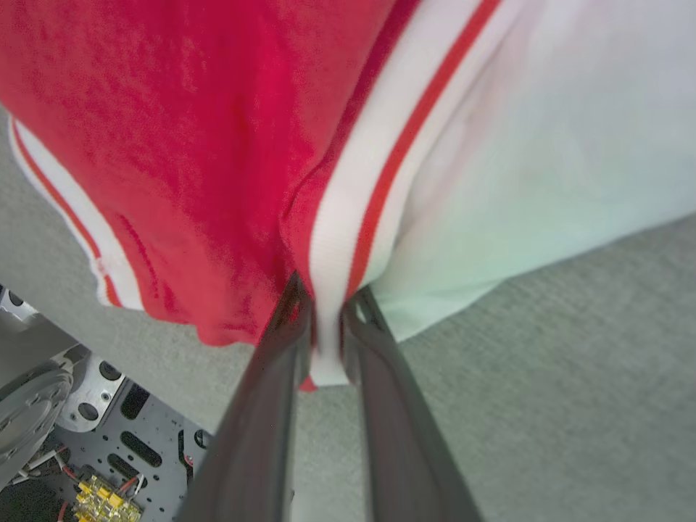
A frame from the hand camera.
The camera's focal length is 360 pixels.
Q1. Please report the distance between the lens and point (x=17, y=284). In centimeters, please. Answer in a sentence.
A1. Looking through the camera, point (x=17, y=284) is about 14.7 centimeters away.

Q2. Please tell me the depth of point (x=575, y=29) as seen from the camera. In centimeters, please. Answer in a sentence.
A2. Point (x=575, y=29) lies at roughly 7.9 centimeters from the camera.

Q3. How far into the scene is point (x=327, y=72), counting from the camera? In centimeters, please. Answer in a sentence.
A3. Point (x=327, y=72) sits 8.3 centimeters from the camera.

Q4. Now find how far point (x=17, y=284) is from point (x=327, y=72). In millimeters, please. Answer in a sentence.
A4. The 3D distance between point (x=327, y=72) and point (x=17, y=284) comes to 170 millimeters.

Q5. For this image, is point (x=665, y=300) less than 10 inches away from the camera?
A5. Yes.

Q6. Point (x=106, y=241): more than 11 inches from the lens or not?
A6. No.

